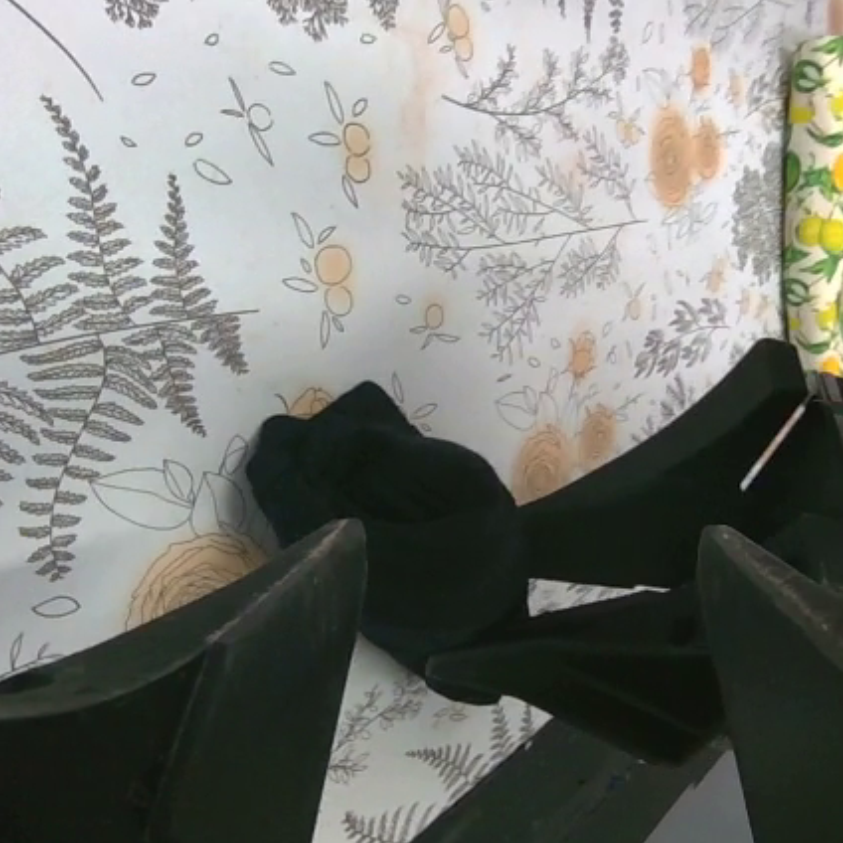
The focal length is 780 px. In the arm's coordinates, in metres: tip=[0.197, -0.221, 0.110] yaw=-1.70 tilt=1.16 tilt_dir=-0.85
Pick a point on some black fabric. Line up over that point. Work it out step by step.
Black fabric: pixel (436, 509)
Spot straight below the gripper: (234, 492)
Error right in the picture ~ 0.022 m
Error up in the picture ~ -0.002 m
Picture right, in the arm's axes = (cos(yaw), sin(yaw)) = (cos(-1.70), sin(-1.70)) = (-0.129, -0.992)
Picture up, in the arm's axes = (-sin(yaw), cos(yaw)) = (0.992, -0.129)
Move = error right * picture right + error up * picture up = 0.022 * (-0.129, -0.992) + (-0.002) * (0.992, -0.129) = (-0.005, -0.022) m
Goal = tip + move = (0.197, -0.221) + (-0.005, -0.022) = (0.192, -0.243) m
Length of the move = sqrt((-0.005)**2 + (-0.022)**2) = 0.023 m
Lined up already (within 0.02 m)? 0.023 >= 0.02, so no
